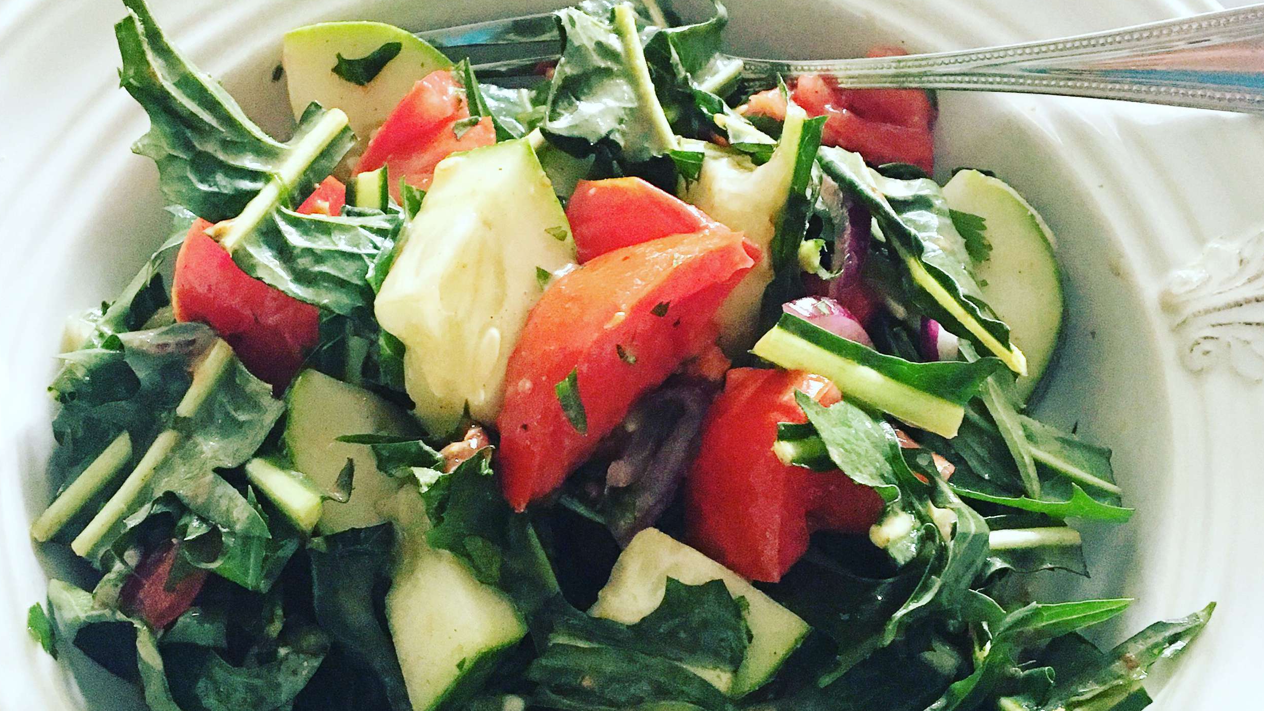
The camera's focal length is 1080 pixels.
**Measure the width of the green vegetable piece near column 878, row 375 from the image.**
0.3 inches.

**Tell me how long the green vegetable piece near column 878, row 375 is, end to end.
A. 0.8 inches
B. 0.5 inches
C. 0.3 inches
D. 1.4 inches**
D

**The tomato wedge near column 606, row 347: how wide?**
0.9 inches.

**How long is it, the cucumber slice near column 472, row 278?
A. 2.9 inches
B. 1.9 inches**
B

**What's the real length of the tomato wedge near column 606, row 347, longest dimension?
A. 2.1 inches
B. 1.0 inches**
A

